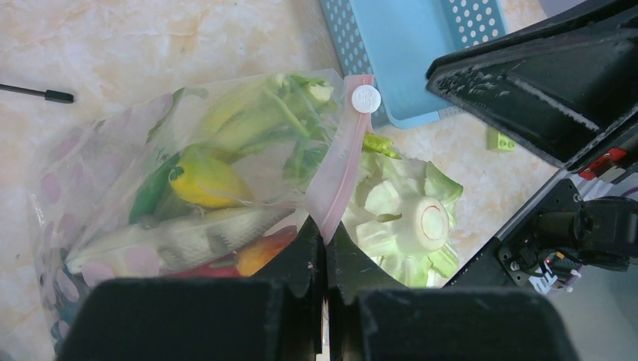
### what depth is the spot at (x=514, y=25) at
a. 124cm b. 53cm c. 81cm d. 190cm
b

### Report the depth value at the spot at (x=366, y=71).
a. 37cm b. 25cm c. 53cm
a

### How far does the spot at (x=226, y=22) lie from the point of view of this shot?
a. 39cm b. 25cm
a

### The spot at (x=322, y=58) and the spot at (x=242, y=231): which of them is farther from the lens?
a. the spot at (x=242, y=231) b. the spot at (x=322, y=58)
b

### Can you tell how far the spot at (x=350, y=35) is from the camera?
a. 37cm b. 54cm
a

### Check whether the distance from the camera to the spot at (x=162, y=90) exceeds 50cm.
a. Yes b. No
b

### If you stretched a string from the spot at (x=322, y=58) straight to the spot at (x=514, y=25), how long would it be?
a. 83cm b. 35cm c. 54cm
b

